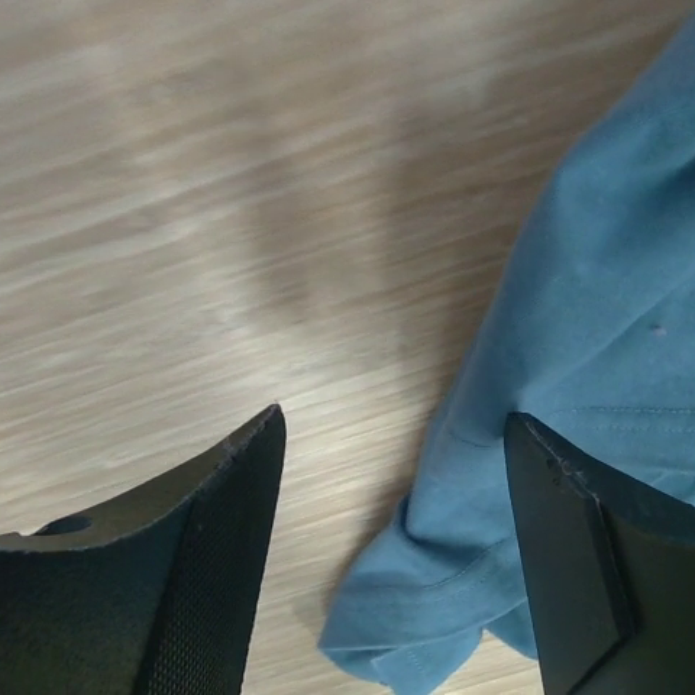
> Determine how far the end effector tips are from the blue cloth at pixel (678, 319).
0.080 metres
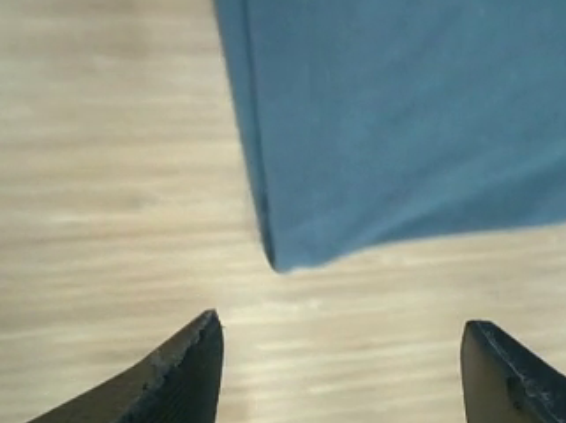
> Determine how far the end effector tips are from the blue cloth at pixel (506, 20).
0.113 metres
